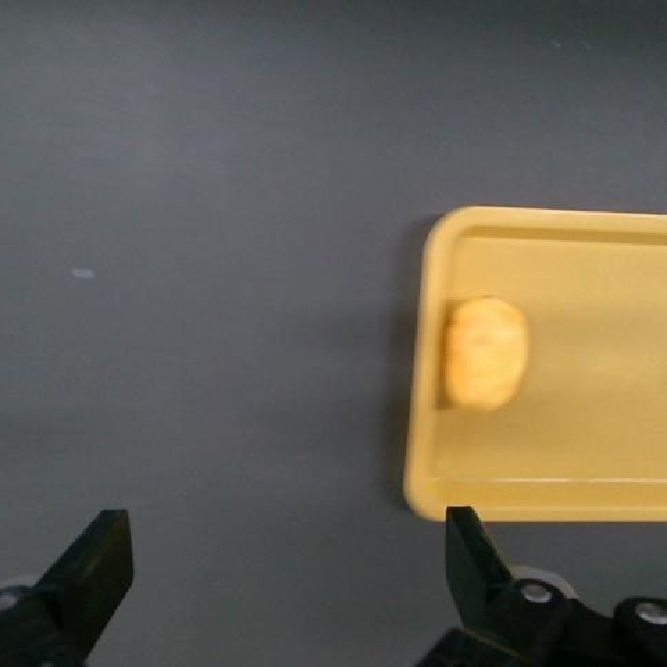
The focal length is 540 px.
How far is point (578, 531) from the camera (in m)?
0.502
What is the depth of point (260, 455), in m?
0.467
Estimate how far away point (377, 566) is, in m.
0.500
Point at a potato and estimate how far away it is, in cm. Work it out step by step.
Position in the image: (488, 332)
Edges: (487, 298), (487, 410)
Size in the image = 410 - 298 = 112 px
Real size: about 8.7 cm
Depth = focal length * real size / size in the image = 540 * 8.7 / 112 = 41.9 cm
